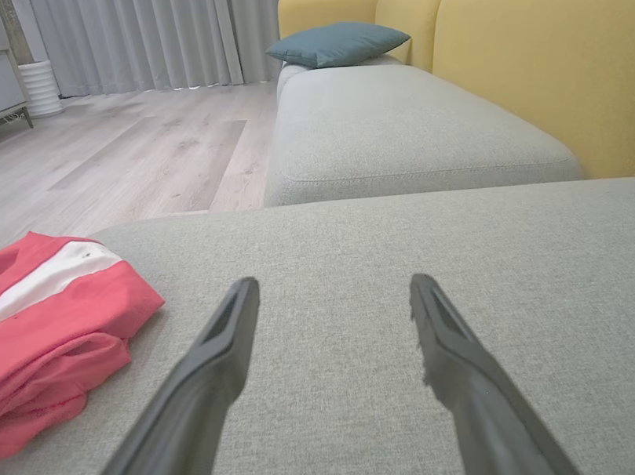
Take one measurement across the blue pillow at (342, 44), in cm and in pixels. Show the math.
Real size ~ 65.1 cm
Opposite edges: (266, 50), (409, 39)
Size in the image = sqrt((409 - 266)**2 + (50 - 39)**2) = 143 px
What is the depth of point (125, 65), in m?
3.313
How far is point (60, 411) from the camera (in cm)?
22.1
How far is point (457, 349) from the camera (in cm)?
7.9
